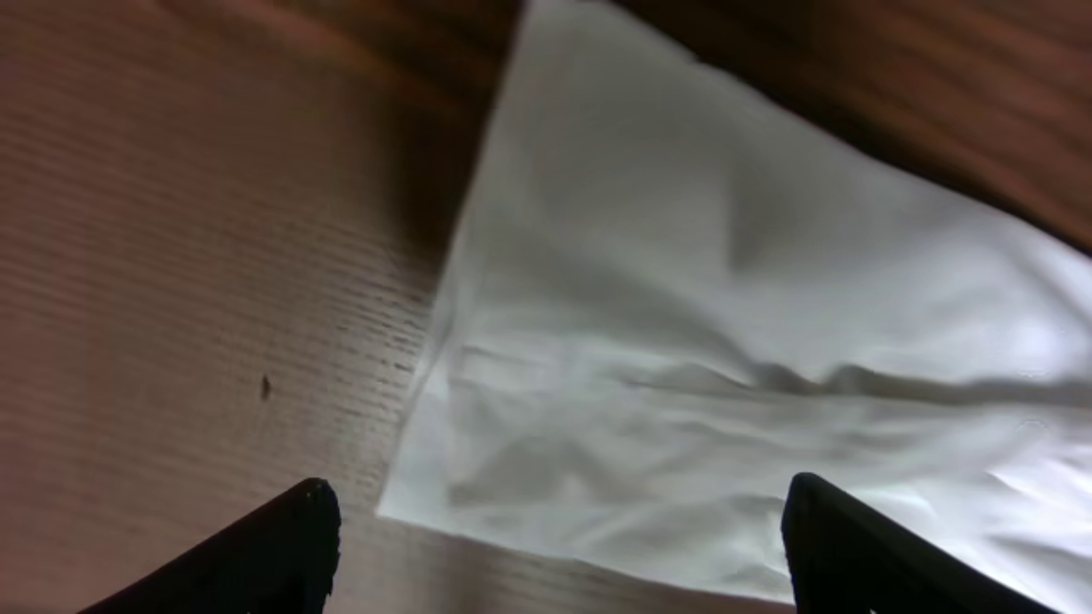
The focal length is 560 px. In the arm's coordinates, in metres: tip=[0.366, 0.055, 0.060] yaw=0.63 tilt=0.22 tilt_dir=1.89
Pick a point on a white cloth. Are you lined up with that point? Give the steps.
White cloth: at (741, 314)
Where the gripper would land: (531, 363)
Offset right in the picture ≈ 0.061 m
Offset up in the picture ≈ 0.015 m
Picture right, in the arm's axes = (cos(yaw), sin(yaw)) = (cos(0.63), sin(0.63)) = (0.808, 0.589)
Picture up, in the arm's axes = (-sin(yaw), cos(yaw)) = (-0.589, 0.808)
Move = offset right × picture right + offset up × picture up = 0.061 × (0.808, 0.589) + 0.015 × (-0.589, 0.808) = (0.040, 0.048) m
Target = tip + move = (0.366, 0.055) + (0.040, 0.048) = (0.406, 0.103) m
Length of the move = √(0.040² + 0.048²) = 0.062 m
Lined up (within 0.02 m)? 0.062 ≥ 0.02, so no
